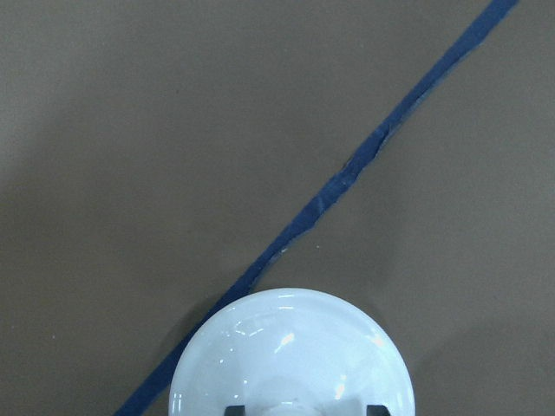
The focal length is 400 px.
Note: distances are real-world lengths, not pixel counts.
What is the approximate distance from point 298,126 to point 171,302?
0.102 meters

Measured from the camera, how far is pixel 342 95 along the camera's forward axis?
188 mm

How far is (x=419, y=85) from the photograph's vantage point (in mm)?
187

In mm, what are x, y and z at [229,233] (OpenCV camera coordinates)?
(-23, 11, 189)

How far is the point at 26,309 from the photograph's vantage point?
19.0 cm

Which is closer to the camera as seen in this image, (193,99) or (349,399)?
(349,399)

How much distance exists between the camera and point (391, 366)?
17.2 centimetres

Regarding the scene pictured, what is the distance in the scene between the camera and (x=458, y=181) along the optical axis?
18.6cm

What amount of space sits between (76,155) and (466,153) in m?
0.183

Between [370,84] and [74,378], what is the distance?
0.643 ft

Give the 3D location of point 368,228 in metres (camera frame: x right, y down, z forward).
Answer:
(0.042, 0.009, 0.187)

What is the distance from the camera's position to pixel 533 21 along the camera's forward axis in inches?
7.34

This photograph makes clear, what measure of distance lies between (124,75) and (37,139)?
0.052 metres

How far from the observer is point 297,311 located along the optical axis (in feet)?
0.568

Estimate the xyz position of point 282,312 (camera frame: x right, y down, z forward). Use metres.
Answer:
(0.002, 0.044, 0.173)

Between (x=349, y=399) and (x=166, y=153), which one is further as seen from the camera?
(x=166, y=153)

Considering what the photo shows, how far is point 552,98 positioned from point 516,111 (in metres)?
0.018

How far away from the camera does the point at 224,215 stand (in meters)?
0.189

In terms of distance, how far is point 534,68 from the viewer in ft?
0.611

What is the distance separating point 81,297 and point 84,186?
5.2cm
